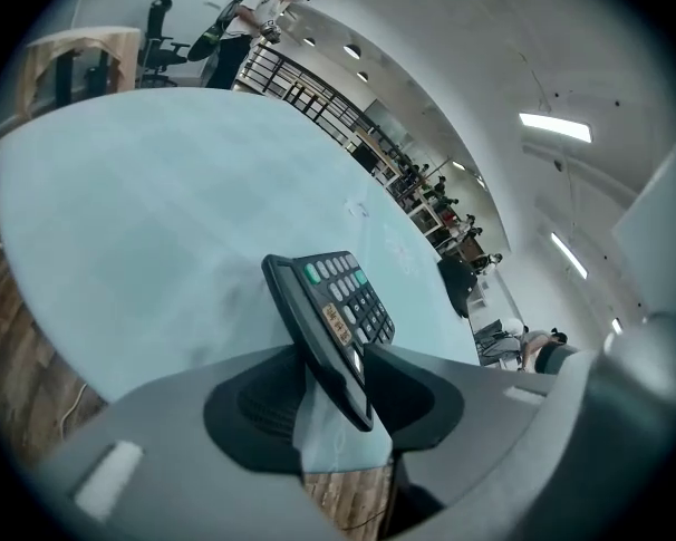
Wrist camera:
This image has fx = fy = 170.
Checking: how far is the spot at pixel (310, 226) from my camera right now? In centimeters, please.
21
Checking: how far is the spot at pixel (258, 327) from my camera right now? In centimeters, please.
11
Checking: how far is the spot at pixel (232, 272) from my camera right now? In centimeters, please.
11
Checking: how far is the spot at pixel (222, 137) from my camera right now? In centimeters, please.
17
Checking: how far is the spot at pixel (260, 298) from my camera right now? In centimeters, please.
12
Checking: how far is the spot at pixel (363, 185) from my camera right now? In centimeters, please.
47
